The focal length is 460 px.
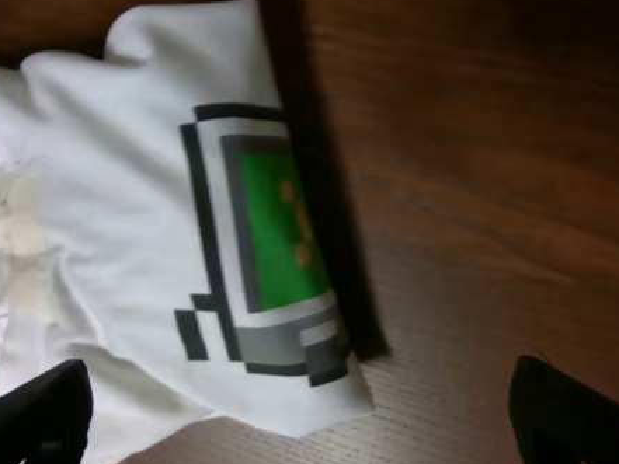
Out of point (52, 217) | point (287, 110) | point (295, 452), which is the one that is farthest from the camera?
point (295, 452)

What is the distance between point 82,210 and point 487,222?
0.173m

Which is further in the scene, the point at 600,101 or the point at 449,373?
the point at 449,373

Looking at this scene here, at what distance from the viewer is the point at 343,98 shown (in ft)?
0.685

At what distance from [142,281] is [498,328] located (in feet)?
0.515

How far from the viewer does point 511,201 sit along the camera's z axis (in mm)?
199

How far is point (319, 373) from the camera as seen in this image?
0.186m

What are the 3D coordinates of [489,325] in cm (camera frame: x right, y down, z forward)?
(8.1, 4.3, 20.9)

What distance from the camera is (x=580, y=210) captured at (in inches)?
7.60

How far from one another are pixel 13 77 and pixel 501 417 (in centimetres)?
27.0

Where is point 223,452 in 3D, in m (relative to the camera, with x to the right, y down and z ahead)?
(-0.048, 0.122, 0.251)

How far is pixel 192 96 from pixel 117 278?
80mm

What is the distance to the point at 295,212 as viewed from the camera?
0.602ft

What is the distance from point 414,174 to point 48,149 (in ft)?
0.518

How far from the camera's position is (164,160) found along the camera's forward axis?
0.567 ft

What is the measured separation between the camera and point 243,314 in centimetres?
17.8

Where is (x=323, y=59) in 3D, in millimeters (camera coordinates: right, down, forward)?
(6, -79, 208)

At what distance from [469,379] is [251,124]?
15.2 cm

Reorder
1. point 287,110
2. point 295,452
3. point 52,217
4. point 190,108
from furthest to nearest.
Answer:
point 295,452, point 287,110, point 52,217, point 190,108

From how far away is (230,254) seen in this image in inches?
6.87

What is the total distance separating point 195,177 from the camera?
17.2 cm

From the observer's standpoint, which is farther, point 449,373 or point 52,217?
point 449,373
